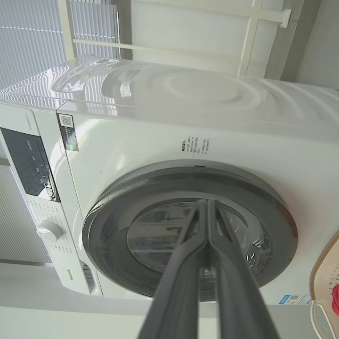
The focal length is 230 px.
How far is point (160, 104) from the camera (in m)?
0.452
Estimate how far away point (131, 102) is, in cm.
44.5
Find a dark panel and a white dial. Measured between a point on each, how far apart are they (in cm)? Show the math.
Dark panel: at (28, 162), depth ≈ 43.0 cm
White dial: at (48, 230), depth ≈ 51.7 cm
Offset across the image ≈ 14.5 cm
Depth offset = 51.7 - 43.0 = 8.7 cm
Total distance = √(offset across the image² + depth offset²) = √(14.5² + 8.7²) = 16.9 cm
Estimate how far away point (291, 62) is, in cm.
104.3
